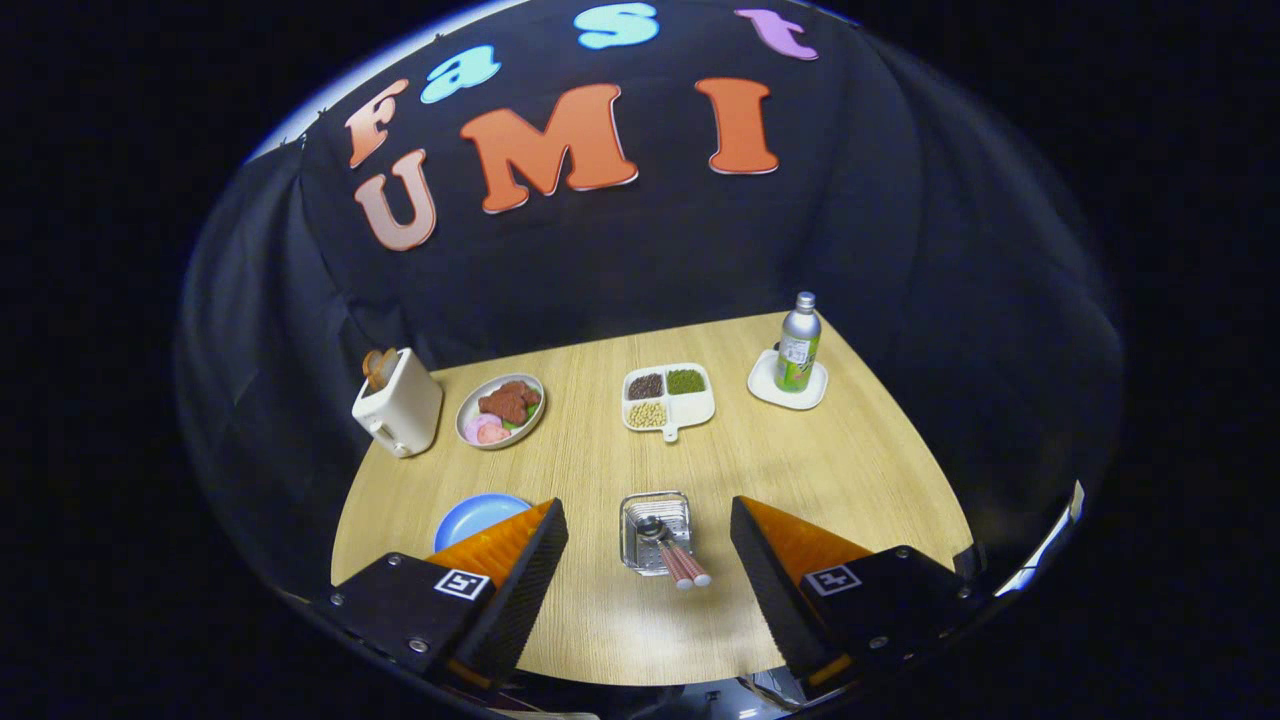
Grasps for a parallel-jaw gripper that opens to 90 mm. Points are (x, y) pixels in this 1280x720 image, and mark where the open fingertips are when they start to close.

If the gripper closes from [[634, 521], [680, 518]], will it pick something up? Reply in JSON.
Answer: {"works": false, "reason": "too_narrow"}

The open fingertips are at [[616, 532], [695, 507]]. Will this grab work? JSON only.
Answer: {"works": true}

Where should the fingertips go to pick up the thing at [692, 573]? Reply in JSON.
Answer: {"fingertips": [[612, 546], [689, 535]]}

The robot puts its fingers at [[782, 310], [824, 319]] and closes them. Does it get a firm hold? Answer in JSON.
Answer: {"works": true}

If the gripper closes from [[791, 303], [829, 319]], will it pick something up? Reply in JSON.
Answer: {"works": true}

